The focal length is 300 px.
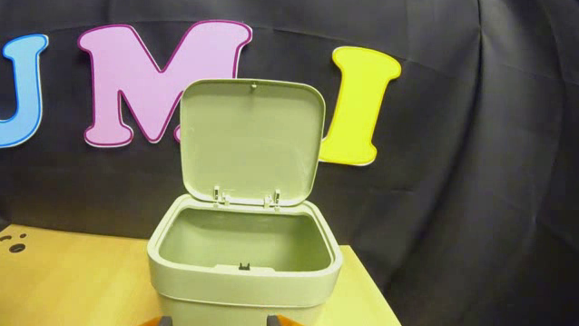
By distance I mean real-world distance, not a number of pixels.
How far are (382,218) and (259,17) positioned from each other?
630mm

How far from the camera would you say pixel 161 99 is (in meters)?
0.526

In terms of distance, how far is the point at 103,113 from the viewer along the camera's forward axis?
50.6 centimetres

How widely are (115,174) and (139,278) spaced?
0.280 m

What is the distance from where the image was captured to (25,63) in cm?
39.9

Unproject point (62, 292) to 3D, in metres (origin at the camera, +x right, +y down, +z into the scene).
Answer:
(-0.470, 0.310, 0.417)

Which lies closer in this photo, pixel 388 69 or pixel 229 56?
pixel 229 56

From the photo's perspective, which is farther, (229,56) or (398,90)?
(398,90)

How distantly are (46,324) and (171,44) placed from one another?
26.46 inches

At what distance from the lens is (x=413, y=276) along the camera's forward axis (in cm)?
77.5

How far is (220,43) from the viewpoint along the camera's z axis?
1.671 ft

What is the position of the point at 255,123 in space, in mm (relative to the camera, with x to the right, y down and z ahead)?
(-44, -61, 384)

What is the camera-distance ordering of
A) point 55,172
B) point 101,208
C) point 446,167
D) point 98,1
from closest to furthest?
point 98,1, point 55,172, point 101,208, point 446,167

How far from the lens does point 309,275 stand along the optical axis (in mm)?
245

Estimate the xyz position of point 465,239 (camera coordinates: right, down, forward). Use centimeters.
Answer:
(48.5, 20.1, 64.9)

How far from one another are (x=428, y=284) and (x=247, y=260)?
58.9 centimetres

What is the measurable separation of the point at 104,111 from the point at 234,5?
1.186ft

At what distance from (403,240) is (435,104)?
0.442 meters

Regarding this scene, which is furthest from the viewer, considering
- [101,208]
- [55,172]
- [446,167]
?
[446,167]

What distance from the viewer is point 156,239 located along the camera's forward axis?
27.1cm

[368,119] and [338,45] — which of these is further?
[368,119]

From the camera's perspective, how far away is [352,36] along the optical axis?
554 mm

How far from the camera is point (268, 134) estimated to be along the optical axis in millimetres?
392
